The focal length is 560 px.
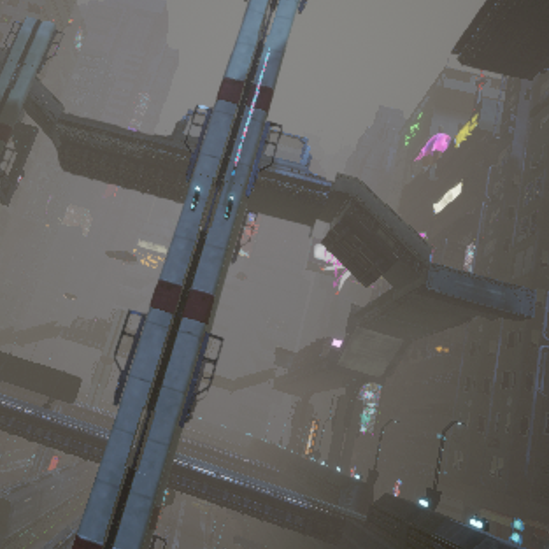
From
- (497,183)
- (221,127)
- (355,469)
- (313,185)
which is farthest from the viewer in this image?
(355,469)

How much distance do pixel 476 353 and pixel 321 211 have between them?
19916 mm

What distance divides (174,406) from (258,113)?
1189 centimetres

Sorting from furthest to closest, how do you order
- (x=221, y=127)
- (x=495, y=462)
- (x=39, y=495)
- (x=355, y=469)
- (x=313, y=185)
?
1. (x=355, y=469)
2. (x=39, y=495)
3. (x=495, y=462)
4. (x=313, y=185)
5. (x=221, y=127)

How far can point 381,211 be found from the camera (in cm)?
3567

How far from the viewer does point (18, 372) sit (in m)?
41.1

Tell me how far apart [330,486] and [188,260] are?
2961 cm

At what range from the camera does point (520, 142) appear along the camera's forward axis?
54.4 metres

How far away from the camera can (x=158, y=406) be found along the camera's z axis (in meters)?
19.5

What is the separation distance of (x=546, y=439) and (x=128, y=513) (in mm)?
28314

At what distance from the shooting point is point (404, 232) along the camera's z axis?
117ft

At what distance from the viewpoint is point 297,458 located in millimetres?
62685

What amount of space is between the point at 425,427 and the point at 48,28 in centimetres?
4875

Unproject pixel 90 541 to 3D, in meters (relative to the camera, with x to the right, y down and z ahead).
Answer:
(-6.15, 8.66, 18.17)

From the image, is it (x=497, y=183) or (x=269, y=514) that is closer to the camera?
(x=269, y=514)

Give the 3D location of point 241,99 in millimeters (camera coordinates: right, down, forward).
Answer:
(-1580, -7520, 23520)

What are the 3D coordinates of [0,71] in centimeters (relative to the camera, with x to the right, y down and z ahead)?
(-1897, -1414, 3510)

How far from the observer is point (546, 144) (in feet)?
157

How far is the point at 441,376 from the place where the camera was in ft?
204

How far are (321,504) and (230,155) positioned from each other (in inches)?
1000

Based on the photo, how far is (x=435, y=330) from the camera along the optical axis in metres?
46.6

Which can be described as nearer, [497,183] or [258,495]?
[258,495]
